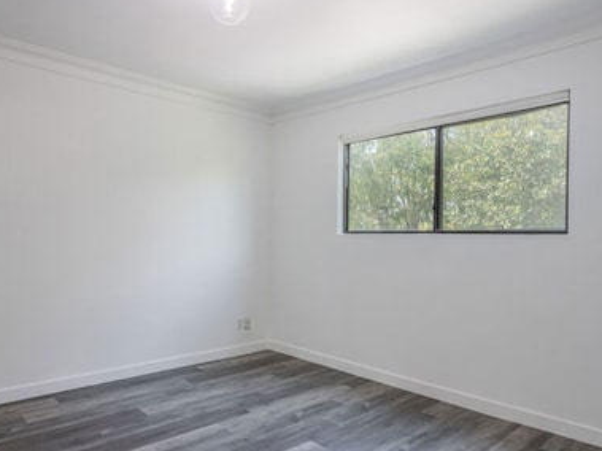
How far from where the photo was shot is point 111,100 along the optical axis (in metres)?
3.55

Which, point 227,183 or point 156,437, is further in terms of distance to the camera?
point 227,183

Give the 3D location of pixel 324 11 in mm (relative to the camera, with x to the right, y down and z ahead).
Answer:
(126, -1257, 2730)

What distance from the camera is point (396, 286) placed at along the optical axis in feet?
12.3

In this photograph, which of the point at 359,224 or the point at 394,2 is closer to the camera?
the point at 394,2

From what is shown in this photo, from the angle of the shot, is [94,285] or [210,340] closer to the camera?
[94,285]

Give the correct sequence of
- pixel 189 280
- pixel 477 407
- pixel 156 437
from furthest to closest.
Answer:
pixel 189 280, pixel 477 407, pixel 156 437

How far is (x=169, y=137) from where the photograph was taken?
13.0 feet

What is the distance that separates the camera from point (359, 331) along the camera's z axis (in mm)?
3979

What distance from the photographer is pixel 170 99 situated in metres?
3.96

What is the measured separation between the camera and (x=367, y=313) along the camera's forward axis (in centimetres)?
393

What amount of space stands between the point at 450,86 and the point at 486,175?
72 centimetres

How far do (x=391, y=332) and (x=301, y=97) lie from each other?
234 cm

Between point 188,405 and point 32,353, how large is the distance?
3.98 ft

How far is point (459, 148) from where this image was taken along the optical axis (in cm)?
352

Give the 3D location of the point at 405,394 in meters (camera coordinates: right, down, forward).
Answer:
(0.79, 1.32, 3.51)

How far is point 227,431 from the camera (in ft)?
8.80

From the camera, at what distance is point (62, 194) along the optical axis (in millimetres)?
3243

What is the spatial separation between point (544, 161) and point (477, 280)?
0.89 meters

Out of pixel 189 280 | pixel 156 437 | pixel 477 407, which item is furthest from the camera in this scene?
pixel 189 280

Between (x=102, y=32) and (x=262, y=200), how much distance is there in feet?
7.49

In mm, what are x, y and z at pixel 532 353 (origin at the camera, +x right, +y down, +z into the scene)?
(1480, 835, 3021)

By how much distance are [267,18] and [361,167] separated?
177 cm
